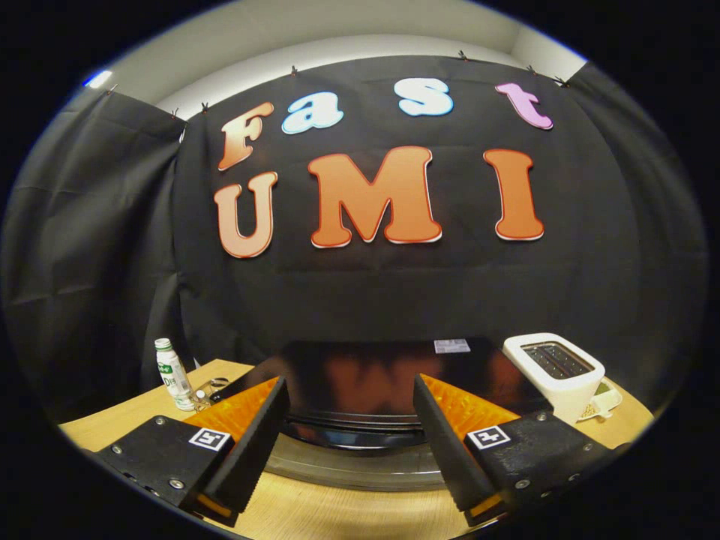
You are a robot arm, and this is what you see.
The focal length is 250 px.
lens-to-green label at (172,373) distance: 30.1 centimeters
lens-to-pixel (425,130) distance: 55.2 centimeters
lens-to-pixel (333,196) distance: 61.6 centimeters
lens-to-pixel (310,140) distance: 63.0 centimeters
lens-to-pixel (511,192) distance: 50.9 centimeters
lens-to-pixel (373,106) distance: 58.5 centimeters
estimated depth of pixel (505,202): 51.6 centimeters
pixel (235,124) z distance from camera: 70.8 centimeters
